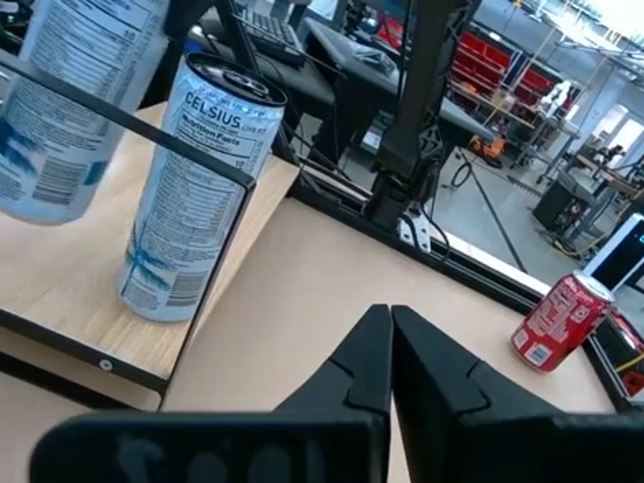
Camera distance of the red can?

Around 20.0 in.

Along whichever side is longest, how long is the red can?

Around 4.9 in.

